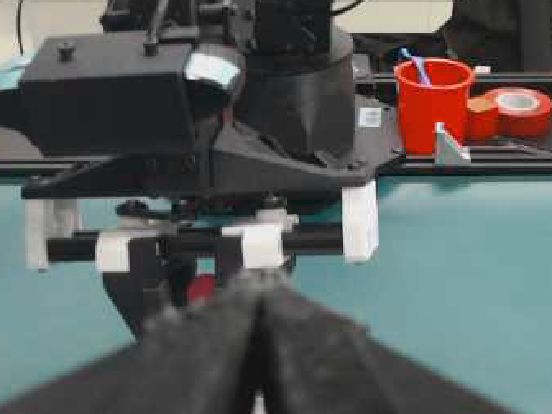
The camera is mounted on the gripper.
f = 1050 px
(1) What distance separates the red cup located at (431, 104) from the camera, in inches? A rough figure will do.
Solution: about 34 inches
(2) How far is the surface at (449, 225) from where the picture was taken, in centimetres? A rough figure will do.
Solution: about 75 centimetres
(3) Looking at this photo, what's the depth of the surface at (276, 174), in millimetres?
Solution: about 438 millimetres
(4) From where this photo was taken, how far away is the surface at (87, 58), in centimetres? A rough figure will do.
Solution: about 39 centimetres
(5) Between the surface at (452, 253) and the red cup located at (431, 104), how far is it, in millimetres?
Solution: about 176 millimetres
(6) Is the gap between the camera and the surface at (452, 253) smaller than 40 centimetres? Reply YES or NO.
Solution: NO
